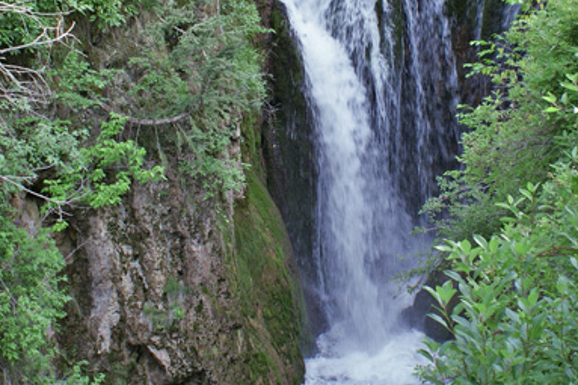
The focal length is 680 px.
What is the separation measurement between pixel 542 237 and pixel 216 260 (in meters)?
5.41

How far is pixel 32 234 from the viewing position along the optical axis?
650 centimetres

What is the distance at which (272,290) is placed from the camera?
30.6ft

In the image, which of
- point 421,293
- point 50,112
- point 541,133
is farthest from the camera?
point 421,293

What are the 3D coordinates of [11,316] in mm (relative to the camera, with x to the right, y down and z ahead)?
(-2151, 949, 5642)

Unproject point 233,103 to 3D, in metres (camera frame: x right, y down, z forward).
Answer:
(-0.65, -1.07, 8.10)

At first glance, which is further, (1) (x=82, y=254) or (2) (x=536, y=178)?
(1) (x=82, y=254)

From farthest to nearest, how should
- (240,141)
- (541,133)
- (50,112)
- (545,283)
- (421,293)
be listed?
1. (421,293)
2. (240,141)
3. (50,112)
4. (541,133)
5. (545,283)

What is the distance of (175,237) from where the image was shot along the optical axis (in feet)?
25.8

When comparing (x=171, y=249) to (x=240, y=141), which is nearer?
(x=171, y=249)

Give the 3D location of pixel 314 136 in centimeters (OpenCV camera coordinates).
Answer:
(43, -92, 1099)

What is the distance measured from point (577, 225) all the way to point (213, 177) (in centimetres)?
574

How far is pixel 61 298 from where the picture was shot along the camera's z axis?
610 cm

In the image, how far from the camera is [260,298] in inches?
357

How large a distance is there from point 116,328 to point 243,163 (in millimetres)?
2447

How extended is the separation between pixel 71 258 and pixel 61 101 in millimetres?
1594

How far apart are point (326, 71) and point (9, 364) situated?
690 centimetres

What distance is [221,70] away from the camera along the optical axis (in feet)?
25.0

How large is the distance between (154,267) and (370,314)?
4654mm

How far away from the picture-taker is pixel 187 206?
312 inches

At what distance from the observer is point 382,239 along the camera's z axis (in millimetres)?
11560

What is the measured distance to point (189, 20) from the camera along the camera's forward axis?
771 cm

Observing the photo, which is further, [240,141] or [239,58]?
[240,141]
